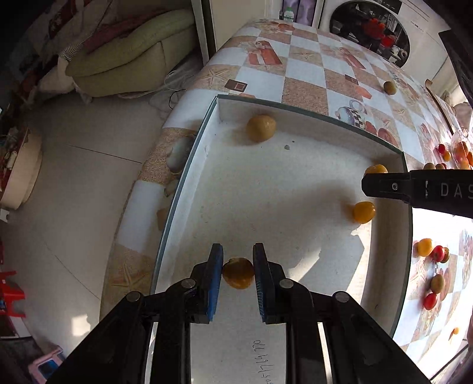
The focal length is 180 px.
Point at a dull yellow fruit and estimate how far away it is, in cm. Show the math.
Pixel: (261, 128)
Opposite edges: (245, 128), (276, 128)
Apparent size = 276 − 245 = 31 px
True size ≈ 2.8 cm
Distance from the camera = focal length × true size ÷ apparent size = 180 × 2.8 ÷ 31 = 16.3 cm
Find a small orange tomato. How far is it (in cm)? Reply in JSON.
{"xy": [238, 273], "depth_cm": 11.1}
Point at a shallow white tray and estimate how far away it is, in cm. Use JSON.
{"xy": [295, 118], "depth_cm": 15.5}
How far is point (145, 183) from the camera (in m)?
0.162
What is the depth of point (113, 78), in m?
0.706
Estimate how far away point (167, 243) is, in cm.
12.2
